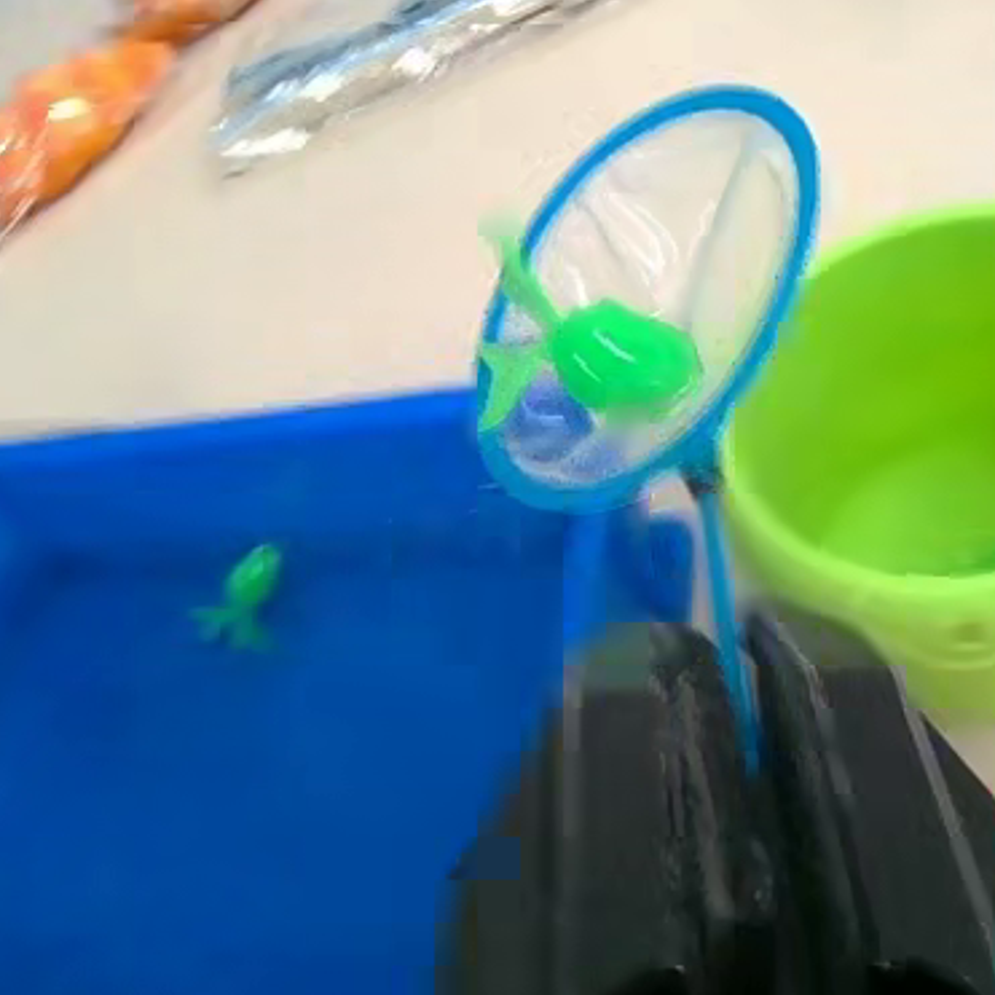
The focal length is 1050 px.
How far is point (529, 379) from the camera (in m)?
0.182
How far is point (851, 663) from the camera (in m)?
0.074
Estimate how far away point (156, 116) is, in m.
0.599
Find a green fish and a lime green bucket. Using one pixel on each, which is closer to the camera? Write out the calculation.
Green fish: pixel (253, 580), depth ≈ 38.3 cm
Lime green bucket: pixel (980, 441), depth ≈ 29.4 cm
Compare the depths: 29.4 < 38.3
Closer: lime green bucket
